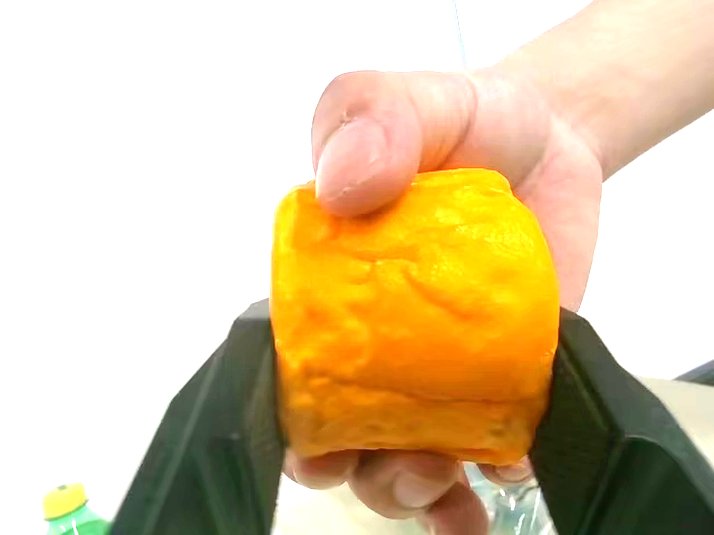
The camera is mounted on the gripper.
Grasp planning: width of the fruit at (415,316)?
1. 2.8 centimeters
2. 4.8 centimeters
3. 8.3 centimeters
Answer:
2
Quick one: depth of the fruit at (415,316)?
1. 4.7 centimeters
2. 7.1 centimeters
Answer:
2
